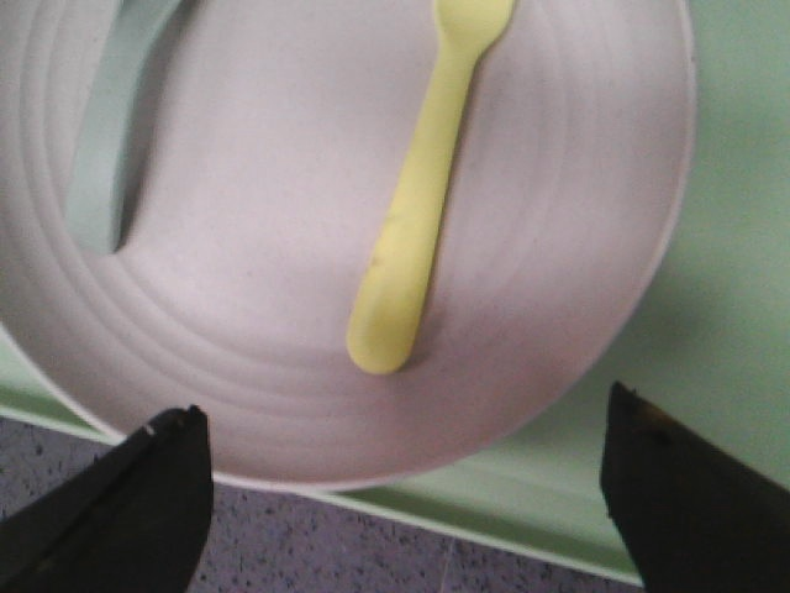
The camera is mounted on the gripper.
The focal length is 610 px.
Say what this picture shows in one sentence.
The picture shows a close view from above of a pale pink dish with two utensils in it, on a green tray, with a dark gripper in front.
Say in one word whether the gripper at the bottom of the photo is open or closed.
Open
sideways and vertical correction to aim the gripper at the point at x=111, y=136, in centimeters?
9.2 cm to the left, 4.6 cm up.
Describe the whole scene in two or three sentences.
A round, pale pink dish with ridged rings sits on a light green tray, holding a yellow utensil and a gray-green utensil that are both cut off by the top of the photo. The tray rests on a dark speckled surface. Two dark gripper fingers reach in from the bottom corners.
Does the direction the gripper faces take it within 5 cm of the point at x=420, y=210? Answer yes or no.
Yes.
